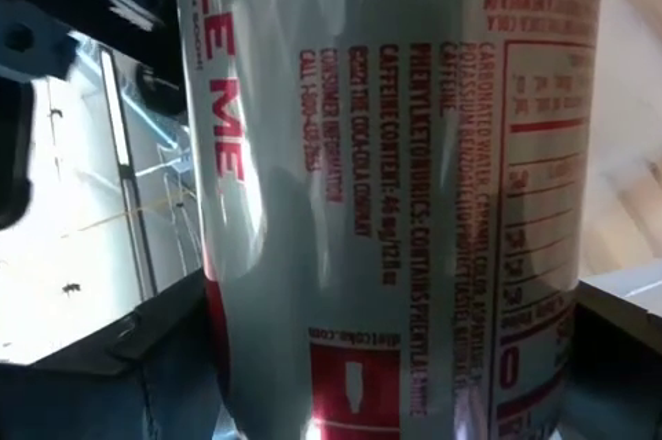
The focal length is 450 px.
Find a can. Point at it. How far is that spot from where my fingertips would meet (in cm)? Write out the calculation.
Where the fingertips would meet: pixel (378, 274), depth ≈ 11.0 cm
Can: pixel (390, 62), depth ≈ 5.7 cm
Ahead = object depth − fingertip depth = 5.7 − 11.0 = -5.3 cm
Right of the fingertips ≈ -0.3 cm
Down from the fingertips ≈ -3.6 cm
Distance = √(ahead² + right² + down²) = √((-5.3)² + (-0.3)² + (-3.6)²) = 6.4 cm
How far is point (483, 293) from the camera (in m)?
0.064
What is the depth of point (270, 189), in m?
0.065
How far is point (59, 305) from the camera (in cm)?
185.2
